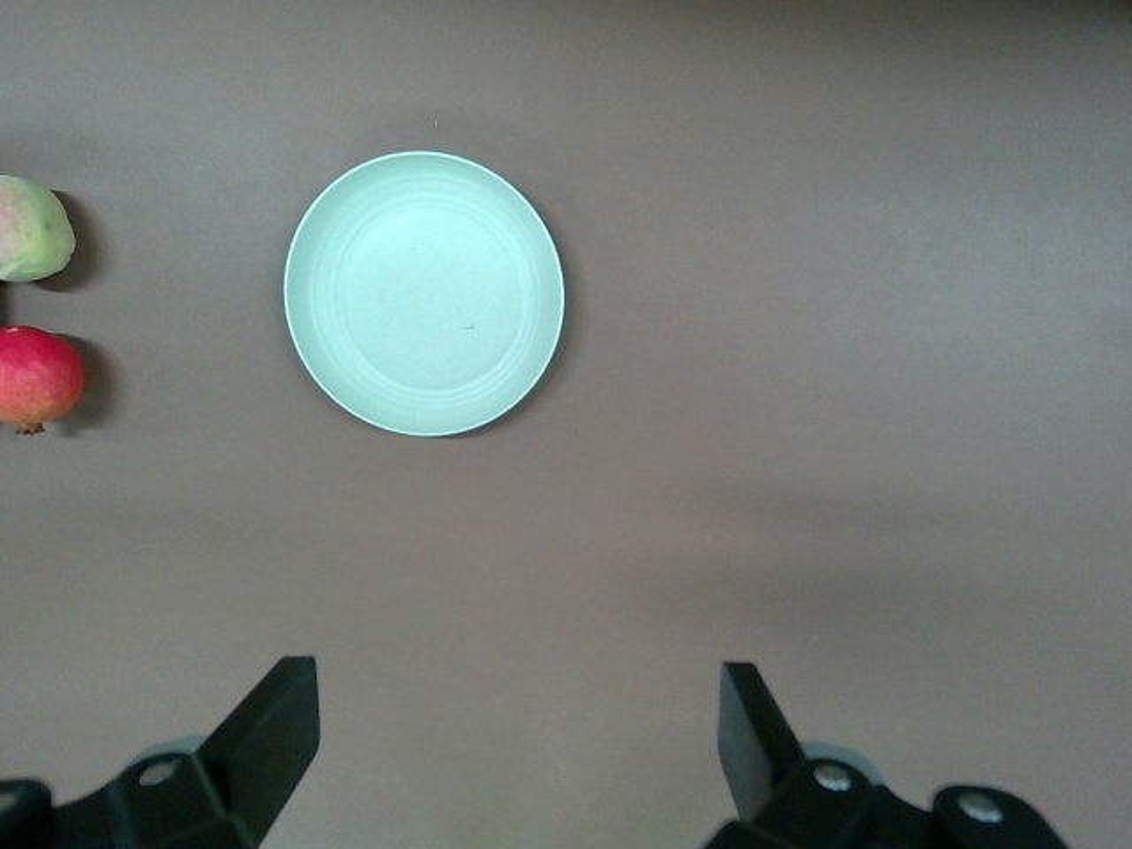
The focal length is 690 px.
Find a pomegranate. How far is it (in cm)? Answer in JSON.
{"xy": [41, 367], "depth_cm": 52.8}
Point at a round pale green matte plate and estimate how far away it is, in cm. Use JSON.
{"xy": [427, 299], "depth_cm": 56.6}
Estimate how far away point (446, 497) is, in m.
0.593
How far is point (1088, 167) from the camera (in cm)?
54.6
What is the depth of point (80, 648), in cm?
62.0
